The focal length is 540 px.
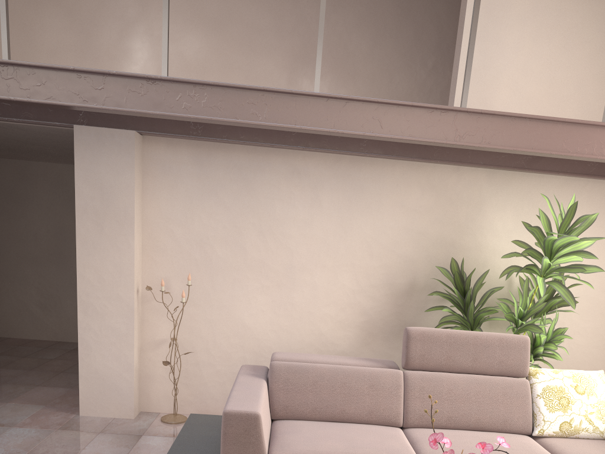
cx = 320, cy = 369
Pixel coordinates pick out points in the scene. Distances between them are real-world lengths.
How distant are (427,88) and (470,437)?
404 centimetres

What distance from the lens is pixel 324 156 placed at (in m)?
3.84

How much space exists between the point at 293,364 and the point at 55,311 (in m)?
4.40

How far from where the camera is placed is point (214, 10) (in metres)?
5.19

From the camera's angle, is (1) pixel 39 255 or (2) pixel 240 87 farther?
(1) pixel 39 255

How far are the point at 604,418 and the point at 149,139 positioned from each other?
3.51 metres

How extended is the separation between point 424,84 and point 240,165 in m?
2.70

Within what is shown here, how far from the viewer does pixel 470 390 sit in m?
3.21

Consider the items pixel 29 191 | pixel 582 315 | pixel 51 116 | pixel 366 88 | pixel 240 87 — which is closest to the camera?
pixel 240 87

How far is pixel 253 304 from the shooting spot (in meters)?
4.06

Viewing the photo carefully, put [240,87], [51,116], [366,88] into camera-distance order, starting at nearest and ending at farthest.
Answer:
[240,87], [51,116], [366,88]

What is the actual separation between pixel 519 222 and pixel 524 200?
0.16m

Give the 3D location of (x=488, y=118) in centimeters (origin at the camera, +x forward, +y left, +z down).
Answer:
(317, -100, -149)

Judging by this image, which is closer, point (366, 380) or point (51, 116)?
point (366, 380)

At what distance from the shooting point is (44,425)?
3.75 m

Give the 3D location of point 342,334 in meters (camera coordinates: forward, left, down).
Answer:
(4.15, -0.17, -0.28)

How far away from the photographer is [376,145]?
3.82 metres

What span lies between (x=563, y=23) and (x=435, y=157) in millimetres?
1289

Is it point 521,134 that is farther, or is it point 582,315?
point 582,315

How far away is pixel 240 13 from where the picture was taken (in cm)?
520

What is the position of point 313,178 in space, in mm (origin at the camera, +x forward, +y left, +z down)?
(3868, 52, -1386)

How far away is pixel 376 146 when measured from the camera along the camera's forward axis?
3.83 metres

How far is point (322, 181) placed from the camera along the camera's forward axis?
3.88m
